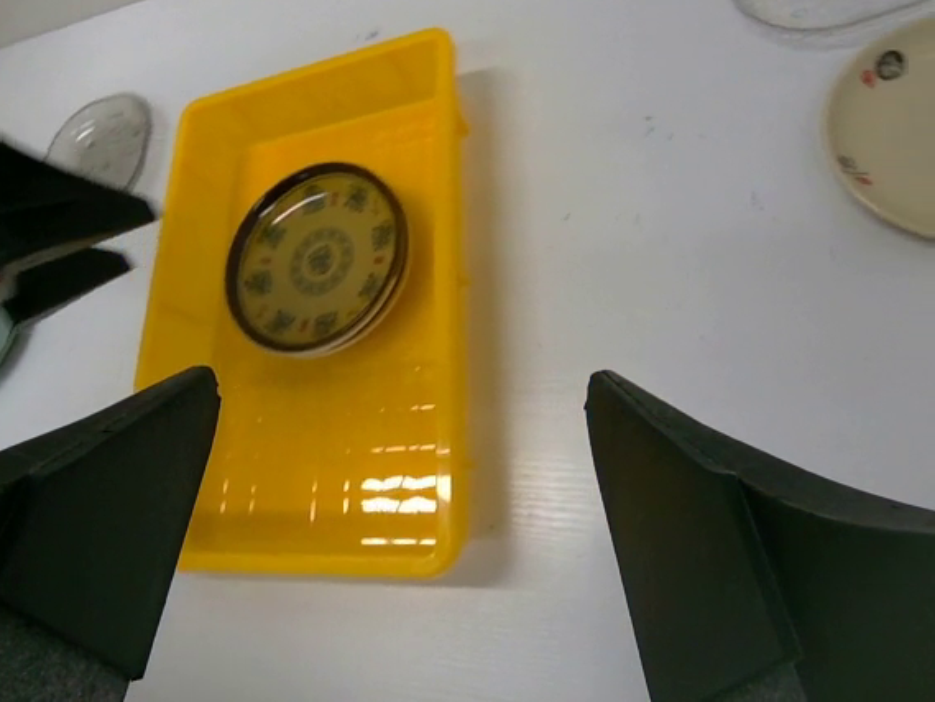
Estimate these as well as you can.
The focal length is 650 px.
Which would be closer to the fingertips, the yellow plastic bin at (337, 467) or the plate at (881, 101)?
The yellow plastic bin.
